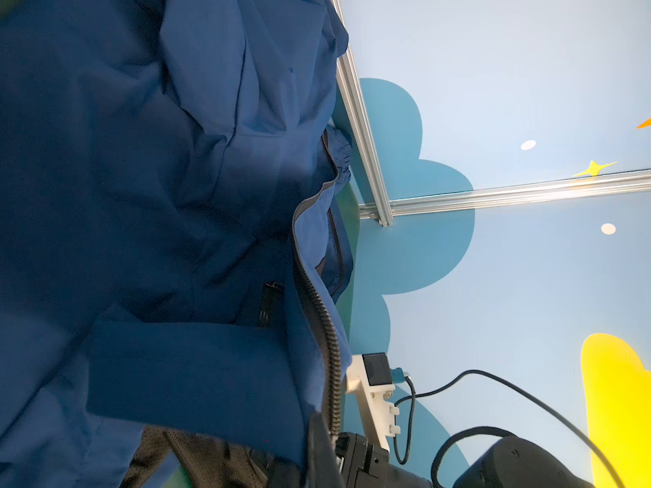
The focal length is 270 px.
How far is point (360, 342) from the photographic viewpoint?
2.481ft

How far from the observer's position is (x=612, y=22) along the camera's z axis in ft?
1.466

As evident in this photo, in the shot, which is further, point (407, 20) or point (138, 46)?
point (407, 20)

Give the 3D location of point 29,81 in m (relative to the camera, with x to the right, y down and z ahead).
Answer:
(-0.145, -0.074, 0.128)

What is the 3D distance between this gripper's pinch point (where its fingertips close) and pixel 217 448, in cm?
22.0

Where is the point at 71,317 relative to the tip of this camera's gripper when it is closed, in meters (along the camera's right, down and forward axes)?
(-0.134, -0.020, 0.050)

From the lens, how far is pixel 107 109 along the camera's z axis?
0.528ft

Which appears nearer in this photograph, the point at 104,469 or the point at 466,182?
the point at 104,469

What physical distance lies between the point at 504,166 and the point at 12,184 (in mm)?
819

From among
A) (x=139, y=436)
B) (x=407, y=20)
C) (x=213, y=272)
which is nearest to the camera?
(x=139, y=436)

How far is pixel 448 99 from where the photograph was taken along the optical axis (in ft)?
1.861

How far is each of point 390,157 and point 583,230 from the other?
0.465 metres

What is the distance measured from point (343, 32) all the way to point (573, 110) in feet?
1.505

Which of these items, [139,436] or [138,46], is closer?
[139,436]

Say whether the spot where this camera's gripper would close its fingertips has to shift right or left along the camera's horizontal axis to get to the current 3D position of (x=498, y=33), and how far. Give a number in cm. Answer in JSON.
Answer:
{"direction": "right", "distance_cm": 26.6}

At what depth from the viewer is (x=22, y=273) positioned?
0.121m

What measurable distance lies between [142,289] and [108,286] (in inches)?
0.93

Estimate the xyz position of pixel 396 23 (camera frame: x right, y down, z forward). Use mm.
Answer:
(106, -315, 464)

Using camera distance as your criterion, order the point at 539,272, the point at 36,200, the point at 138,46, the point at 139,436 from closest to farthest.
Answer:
the point at 36,200
the point at 139,436
the point at 138,46
the point at 539,272

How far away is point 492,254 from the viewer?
0.733m

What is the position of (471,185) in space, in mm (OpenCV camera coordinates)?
(374, -136, 764)

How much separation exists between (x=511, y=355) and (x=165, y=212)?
0.746 m

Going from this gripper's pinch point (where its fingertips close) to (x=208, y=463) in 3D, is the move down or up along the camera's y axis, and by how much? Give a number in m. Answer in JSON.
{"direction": "down", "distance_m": 0.132}

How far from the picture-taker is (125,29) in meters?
0.174

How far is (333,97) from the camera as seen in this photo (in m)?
0.361

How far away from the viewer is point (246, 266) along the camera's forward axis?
0.284m

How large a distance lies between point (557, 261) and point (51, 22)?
2.886ft
